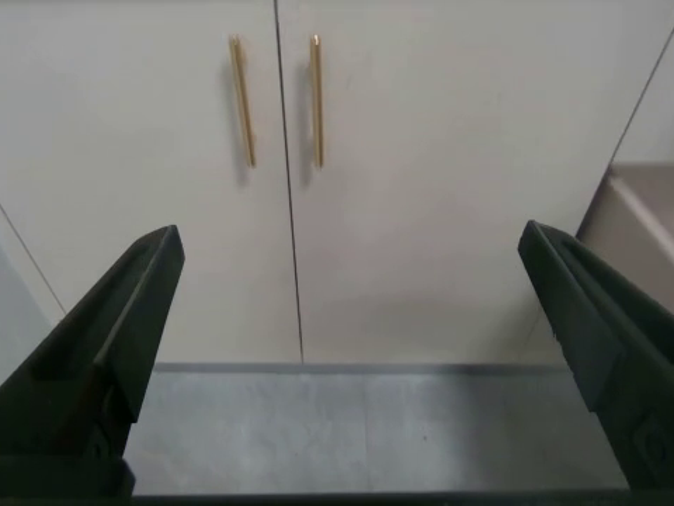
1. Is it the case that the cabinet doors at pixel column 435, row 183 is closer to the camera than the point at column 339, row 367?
Yes.
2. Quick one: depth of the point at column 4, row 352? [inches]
Looks like 25.9 inches.
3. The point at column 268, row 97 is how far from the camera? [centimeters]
Estimated at 50.2 centimeters.
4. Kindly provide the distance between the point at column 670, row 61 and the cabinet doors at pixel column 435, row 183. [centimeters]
~26.9 centimeters
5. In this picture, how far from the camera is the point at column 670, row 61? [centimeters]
Close to 49.0 centimeters.
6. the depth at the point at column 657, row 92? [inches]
It's roughly 20.2 inches from the lens.
